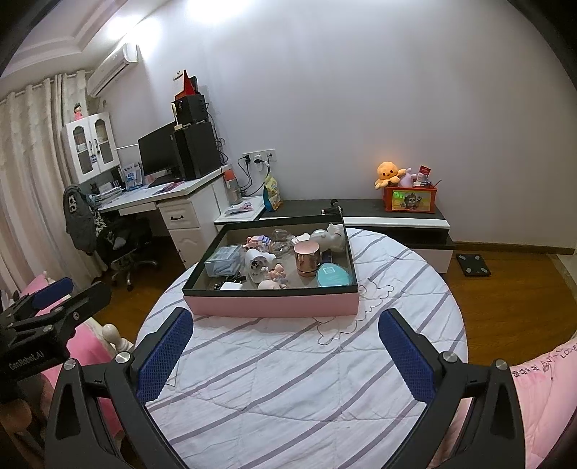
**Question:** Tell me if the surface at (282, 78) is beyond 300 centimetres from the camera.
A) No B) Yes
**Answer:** A) No

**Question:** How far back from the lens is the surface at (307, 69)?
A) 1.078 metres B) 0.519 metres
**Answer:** A) 1.078 metres

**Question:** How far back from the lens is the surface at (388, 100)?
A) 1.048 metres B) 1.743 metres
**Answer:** A) 1.048 metres

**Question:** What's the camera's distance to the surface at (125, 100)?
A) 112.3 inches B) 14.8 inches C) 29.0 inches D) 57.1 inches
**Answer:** D) 57.1 inches

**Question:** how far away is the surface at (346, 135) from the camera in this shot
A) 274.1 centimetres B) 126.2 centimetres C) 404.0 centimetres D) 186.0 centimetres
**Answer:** B) 126.2 centimetres

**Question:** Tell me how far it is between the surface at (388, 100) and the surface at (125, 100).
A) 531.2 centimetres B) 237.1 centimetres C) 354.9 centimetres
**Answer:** B) 237.1 centimetres

